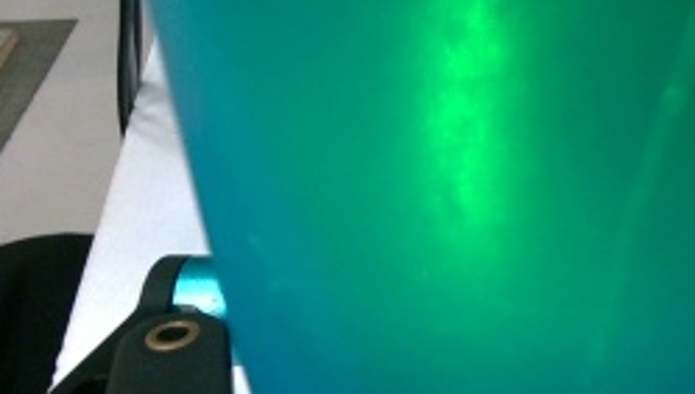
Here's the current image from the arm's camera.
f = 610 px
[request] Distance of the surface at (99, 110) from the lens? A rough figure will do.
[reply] around 1.5 meters
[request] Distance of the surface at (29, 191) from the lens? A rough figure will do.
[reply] around 1.3 meters
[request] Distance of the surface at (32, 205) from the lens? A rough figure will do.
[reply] around 1.3 meters
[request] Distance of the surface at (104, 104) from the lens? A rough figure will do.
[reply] around 1.5 meters
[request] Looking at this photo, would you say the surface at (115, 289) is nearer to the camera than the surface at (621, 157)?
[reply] no
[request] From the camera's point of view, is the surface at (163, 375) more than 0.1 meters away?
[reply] no
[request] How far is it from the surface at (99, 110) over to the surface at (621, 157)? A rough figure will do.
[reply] around 1.6 meters
